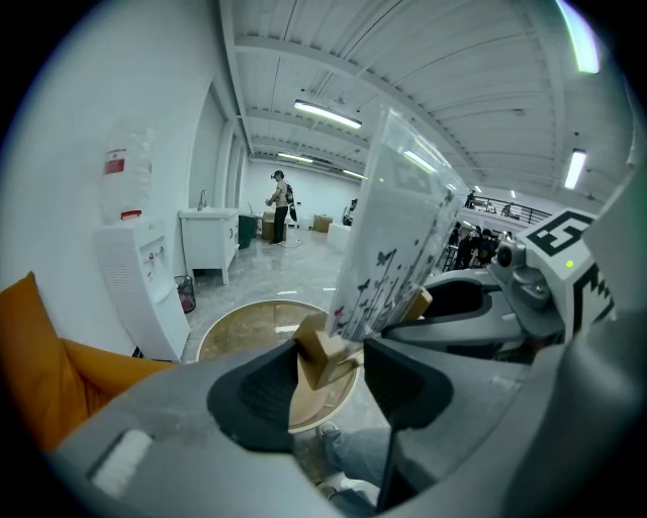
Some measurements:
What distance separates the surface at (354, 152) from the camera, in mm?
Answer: Depth: 3835 mm.
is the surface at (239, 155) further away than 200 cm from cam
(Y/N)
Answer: Y
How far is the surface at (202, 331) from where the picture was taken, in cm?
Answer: Around 89 cm.
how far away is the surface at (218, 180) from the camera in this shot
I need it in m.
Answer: 2.47 m, roughly.
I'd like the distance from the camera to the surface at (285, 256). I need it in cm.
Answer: Looks like 266 cm.
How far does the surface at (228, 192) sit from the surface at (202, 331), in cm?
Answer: That's roughly 372 cm.
